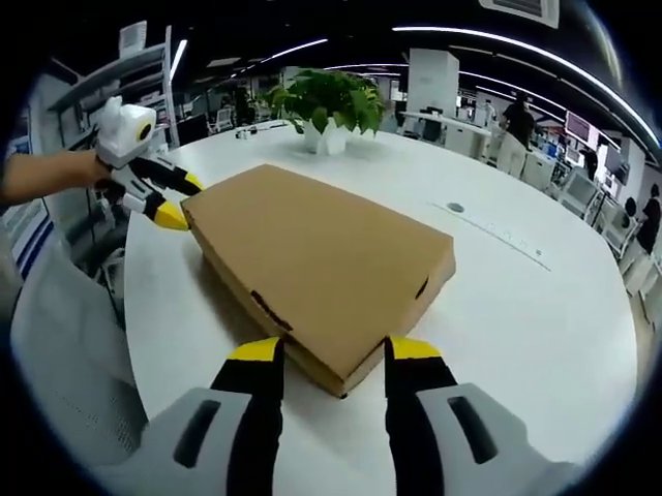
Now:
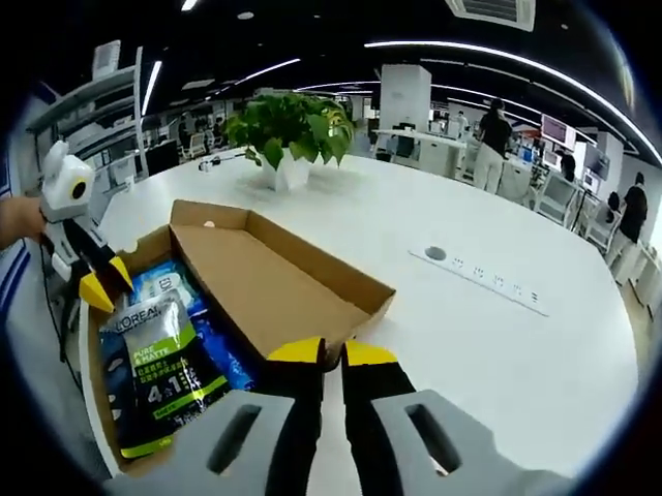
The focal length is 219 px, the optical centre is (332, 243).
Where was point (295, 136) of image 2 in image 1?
[338, 108]
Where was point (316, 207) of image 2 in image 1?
[354, 168]
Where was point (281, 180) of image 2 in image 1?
[323, 146]
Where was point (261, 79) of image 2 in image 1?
[287, 58]
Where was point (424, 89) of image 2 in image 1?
[452, 75]
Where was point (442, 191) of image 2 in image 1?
[466, 167]
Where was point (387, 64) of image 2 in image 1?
[415, 48]
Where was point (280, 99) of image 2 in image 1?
[326, 75]
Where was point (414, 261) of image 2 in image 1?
[437, 211]
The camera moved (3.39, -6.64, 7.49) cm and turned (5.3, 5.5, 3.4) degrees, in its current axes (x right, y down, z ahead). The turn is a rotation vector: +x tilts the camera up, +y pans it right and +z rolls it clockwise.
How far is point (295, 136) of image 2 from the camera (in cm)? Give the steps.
In image 1: (338, 108)
Lens distortion: too large to triangulate
Depth ~ 49.3 cm
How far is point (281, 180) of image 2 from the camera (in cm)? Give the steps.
In image 1: (323, 146)
Lens distortion: too large to triangulate
Depth ~ 58.9 cm
